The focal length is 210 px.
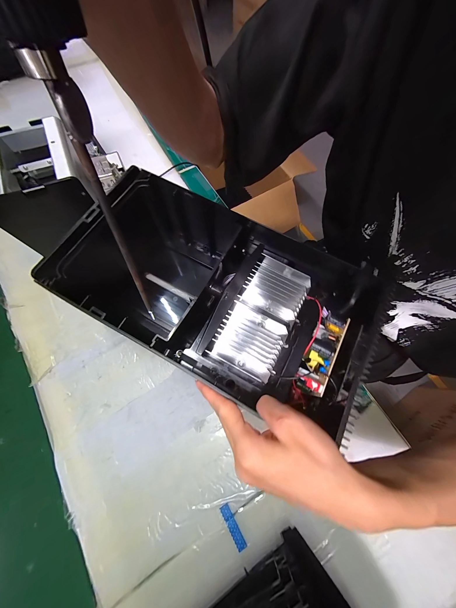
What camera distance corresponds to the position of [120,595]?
9.52 inches

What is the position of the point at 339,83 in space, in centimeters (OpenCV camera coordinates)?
(9.8, -19.4, 18.4)

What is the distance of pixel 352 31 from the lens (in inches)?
6.24

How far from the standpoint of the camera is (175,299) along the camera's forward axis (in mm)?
358

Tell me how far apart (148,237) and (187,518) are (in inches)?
16.51

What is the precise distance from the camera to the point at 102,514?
0.873 ft

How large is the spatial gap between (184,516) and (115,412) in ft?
0.528

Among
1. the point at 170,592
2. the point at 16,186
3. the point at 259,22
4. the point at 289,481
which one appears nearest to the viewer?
the point at 289,481

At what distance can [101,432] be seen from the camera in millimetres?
295

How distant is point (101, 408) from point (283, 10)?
479 millimetres

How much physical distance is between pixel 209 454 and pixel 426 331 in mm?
322

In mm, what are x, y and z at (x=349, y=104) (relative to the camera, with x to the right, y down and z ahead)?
(110, -181, 189)

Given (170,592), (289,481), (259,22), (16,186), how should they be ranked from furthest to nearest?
1. (16,186)
2. (170,592)
3. (259,22)
4. (289,481)

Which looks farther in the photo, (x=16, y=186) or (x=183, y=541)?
(x=16, y=186)

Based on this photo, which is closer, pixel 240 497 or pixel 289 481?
pixel 289 481

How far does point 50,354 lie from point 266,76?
447 millimetres

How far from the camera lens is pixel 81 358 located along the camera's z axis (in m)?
0.327

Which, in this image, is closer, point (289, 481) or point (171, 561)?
point (289, 481)

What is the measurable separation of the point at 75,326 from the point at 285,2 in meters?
0.445

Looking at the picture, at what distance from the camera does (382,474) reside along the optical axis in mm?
171

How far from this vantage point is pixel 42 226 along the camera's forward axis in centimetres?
29.8

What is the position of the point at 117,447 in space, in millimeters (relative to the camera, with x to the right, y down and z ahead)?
(-153, 198, 288)

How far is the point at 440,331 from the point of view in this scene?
24.1 centimetres
